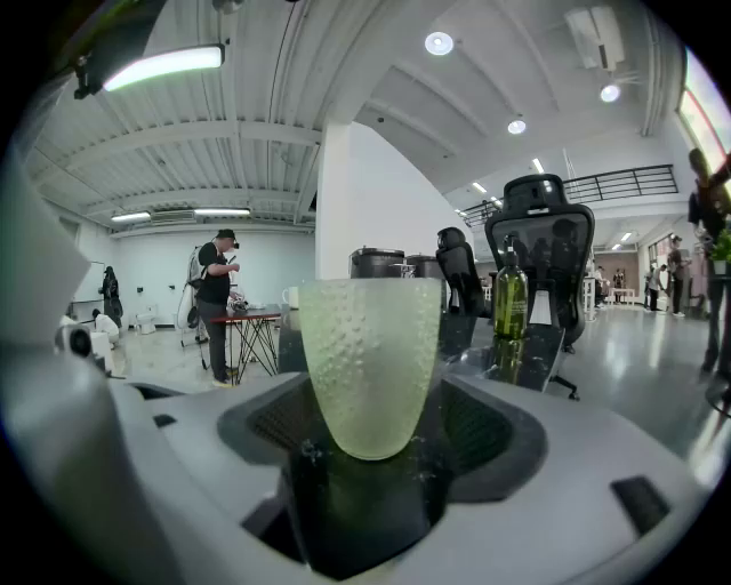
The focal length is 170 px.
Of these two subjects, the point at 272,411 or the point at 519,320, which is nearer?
the point at 272,411

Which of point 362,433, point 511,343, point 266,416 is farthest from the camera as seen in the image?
point 511,343

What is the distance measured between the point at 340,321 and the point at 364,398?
3.9cm

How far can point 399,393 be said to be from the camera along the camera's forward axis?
73 mm

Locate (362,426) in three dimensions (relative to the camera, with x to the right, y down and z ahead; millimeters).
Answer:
(-3, 70, 76)

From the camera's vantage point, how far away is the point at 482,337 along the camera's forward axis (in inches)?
11.43

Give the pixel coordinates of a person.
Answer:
(218, 286)

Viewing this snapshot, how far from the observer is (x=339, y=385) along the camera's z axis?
7.3 cm

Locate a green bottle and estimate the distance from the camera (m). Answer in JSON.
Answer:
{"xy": [509, 298], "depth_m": 0.251}

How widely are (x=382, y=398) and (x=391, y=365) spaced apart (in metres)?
0.018

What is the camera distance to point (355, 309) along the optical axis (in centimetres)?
6.6

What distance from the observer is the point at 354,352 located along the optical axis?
6.8 centimetres

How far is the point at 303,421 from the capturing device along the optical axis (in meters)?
0.075

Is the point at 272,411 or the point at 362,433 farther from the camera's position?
the point at 362,433

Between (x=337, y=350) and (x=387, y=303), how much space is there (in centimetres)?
2.9

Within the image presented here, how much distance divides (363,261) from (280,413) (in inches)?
68.47

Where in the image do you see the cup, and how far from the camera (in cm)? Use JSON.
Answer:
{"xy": [367, 366], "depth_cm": 6.9}

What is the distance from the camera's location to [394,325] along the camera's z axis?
0.221 ft

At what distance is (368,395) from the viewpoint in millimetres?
72

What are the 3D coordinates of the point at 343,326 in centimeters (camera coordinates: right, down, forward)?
(-1.0, 1.4, 6.8)
